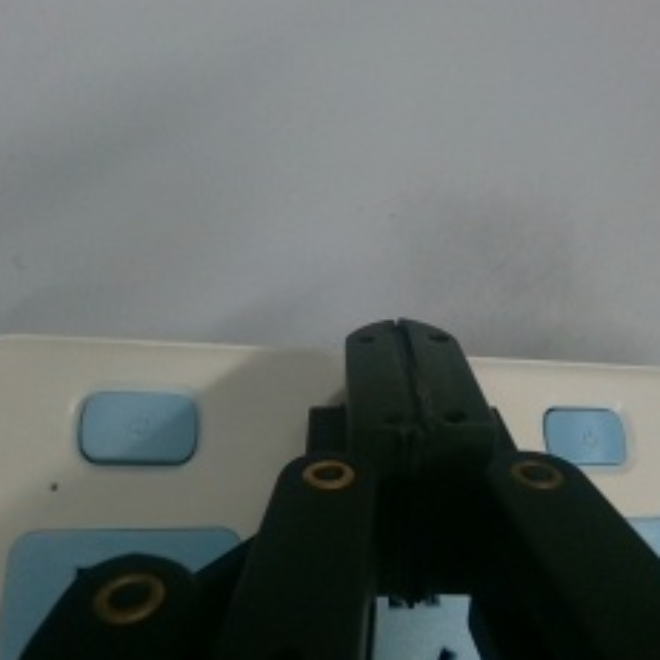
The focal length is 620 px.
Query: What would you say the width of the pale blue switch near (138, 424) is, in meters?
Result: approx. 0.012 meters
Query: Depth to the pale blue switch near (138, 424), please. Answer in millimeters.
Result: approx. 101 millimeters
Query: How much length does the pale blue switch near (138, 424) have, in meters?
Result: approx. 0.018 meters
